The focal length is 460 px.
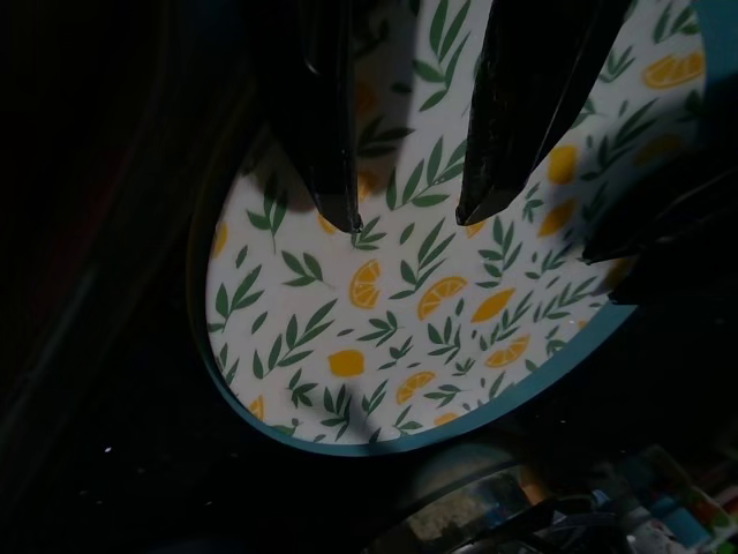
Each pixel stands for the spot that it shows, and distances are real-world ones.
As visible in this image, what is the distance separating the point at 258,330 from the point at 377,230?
54 mm

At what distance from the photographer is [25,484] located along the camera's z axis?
0.20m

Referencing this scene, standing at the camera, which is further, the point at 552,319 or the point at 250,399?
the point at 552,319

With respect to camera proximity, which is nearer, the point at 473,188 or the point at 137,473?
the point at 473,188

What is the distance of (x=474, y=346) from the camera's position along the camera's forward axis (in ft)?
0.72

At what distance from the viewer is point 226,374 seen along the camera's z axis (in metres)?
0.17

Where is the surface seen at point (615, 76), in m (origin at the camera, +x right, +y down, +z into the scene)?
(0.078, -0.066, 0.144)

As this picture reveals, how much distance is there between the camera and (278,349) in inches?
6.72

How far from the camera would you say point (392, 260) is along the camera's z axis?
0.17 meters

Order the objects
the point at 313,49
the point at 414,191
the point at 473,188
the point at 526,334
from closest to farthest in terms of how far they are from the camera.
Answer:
1. the point at 313,49
2. the point at 473,188
3. the point at 414,191
4. the point at 526,334

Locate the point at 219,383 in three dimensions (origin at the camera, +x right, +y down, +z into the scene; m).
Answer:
(-0.056, 0.037, 0.171)

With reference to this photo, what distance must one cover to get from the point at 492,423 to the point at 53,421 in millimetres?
221

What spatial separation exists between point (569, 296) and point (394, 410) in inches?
4.01

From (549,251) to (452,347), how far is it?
0.200 ft

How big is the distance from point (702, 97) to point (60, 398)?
264mm

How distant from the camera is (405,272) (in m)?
0.17

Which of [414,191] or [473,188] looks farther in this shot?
[414,191]

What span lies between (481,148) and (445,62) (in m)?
0.05

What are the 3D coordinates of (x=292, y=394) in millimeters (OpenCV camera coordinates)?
(-32, 46, 190)

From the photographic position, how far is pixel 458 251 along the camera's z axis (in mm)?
175

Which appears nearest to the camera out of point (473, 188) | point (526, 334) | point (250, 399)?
point (473, 188)

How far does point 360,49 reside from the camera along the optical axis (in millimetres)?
110

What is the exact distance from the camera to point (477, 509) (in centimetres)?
23.9
